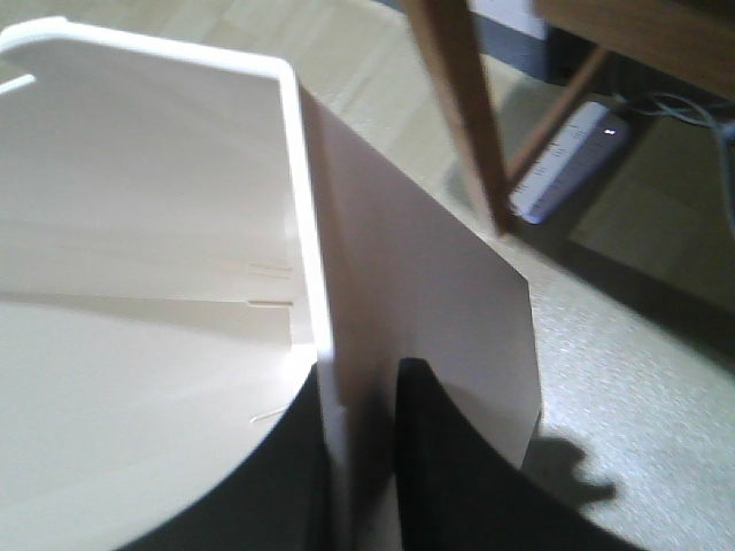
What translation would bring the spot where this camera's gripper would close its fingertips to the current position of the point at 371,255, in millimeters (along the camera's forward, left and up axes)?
(66, -1, 30)

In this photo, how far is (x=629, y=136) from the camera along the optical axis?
2.922ft

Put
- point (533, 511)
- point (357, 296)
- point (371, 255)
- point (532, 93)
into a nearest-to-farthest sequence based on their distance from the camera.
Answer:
1. point (533, 511)
2. point (357, 296)
3. point (371, 255)
4. point (532, 93)

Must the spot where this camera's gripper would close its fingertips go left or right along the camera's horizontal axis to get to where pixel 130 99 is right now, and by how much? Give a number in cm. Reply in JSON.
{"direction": "left", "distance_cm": 8.0}

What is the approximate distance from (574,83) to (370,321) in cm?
78.9

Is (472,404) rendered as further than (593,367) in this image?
No

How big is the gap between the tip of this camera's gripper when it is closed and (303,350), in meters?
0.447

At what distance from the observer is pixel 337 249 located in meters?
0.146

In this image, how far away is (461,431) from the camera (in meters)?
0.088

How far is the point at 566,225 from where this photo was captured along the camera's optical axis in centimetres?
89.4

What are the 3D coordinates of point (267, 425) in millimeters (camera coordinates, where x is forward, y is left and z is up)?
(488, 87, -144)

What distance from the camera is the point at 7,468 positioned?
33.3 cm

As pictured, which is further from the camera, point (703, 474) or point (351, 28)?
point (351, 28)

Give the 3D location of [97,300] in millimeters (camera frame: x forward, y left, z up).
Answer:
(391, 185, -30)

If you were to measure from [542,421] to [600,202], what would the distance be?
13.45 inches

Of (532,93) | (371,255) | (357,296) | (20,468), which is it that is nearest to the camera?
(357,296)

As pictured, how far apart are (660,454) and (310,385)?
81.3 cm

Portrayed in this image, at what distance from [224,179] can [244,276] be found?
188mm

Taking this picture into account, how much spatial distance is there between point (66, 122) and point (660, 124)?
2.963 feet

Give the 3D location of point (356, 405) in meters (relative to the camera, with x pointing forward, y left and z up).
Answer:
(0.109, 0.002, -0.028)

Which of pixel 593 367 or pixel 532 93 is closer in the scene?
pixel 593 367

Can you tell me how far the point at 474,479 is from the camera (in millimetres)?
75

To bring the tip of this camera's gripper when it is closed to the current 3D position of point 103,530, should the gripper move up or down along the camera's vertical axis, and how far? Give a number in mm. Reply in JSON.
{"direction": "down", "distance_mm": 135}

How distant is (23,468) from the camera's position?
0.339m

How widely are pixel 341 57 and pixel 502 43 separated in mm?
341

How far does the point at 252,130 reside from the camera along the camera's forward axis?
19.5cm

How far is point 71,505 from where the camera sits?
13.58 inches
